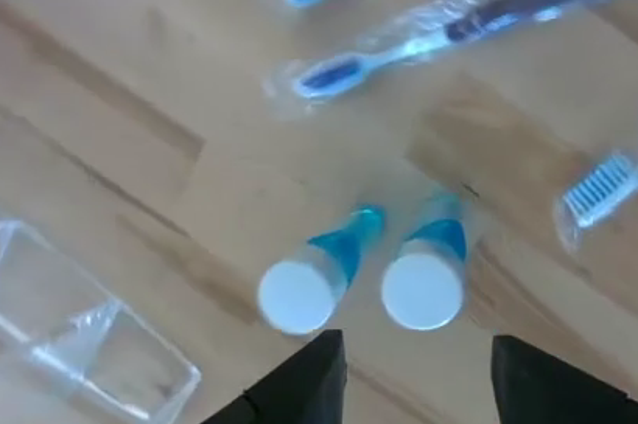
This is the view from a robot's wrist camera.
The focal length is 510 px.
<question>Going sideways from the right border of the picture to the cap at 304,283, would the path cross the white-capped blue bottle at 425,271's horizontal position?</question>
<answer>yes</answer>
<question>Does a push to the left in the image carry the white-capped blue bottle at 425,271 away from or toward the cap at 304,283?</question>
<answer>toward</answer>
